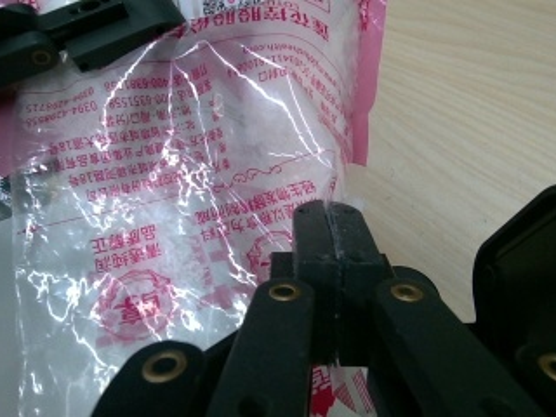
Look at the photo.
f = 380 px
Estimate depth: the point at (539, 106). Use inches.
10.1 in.
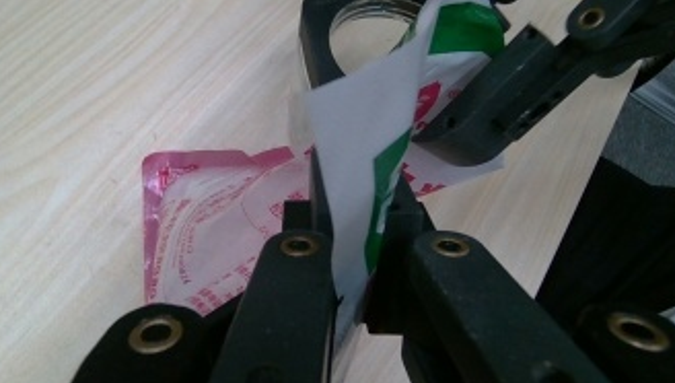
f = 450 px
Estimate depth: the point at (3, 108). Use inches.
9.1 in.
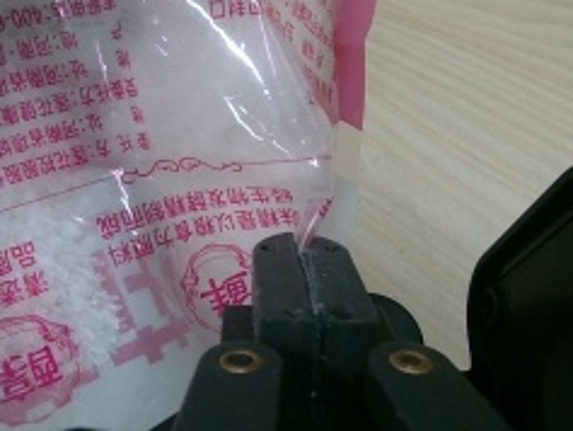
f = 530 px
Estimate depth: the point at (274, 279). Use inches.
3.8 in.
